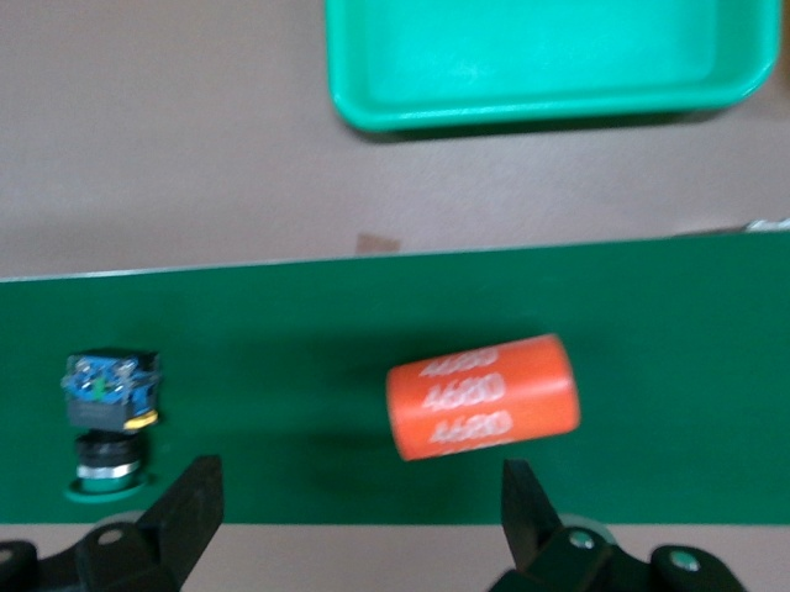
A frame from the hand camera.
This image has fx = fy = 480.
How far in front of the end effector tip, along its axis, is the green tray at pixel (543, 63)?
About 15.4cm.
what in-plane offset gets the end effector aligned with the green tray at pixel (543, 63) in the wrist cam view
Right 10.3cm, up 18.9cm.
